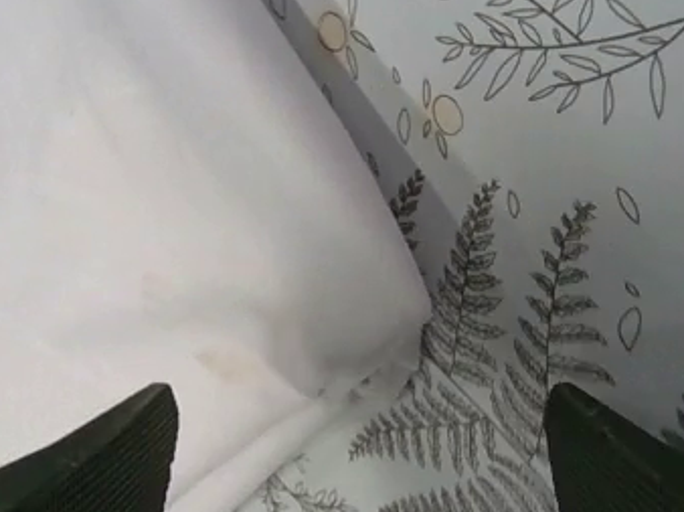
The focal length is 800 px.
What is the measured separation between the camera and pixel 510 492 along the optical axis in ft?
0.549

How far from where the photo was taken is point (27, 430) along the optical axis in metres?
0.255

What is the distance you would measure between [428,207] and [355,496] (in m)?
0.081

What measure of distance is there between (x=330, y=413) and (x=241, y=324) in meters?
0.032

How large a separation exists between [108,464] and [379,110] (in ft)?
0.304

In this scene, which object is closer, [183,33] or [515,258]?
[515,258]

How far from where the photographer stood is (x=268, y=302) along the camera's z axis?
0.177 metres

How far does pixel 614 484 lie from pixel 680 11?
74 millimetres

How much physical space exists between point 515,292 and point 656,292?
28 millimetres

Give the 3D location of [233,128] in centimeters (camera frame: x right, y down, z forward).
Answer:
(-2.3, -2.7, 17.4)

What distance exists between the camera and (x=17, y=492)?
3.63 inches

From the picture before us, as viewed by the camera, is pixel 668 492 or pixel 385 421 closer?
pixel 668 492

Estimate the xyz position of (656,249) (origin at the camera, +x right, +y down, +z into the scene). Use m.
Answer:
(0.054, -0.001, 0.135)

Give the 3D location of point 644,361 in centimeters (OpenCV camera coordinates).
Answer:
(5.5, 1.9, 14.1)

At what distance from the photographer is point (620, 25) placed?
0.132 metres

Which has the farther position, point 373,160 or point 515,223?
point 373,160

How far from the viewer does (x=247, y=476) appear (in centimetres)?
20.9

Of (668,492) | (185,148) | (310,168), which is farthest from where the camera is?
(185,148)

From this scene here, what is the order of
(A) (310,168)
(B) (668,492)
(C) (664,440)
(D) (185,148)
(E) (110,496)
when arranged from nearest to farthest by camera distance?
(B) (668,492)
(E) (110,496)
(C) (664,440)
(A) (310,168)
(D) (185,148)

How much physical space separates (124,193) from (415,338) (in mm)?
83

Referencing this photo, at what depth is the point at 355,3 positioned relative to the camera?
16.8cm

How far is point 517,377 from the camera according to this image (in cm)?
16.0

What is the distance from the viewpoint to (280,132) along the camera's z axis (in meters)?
0.166
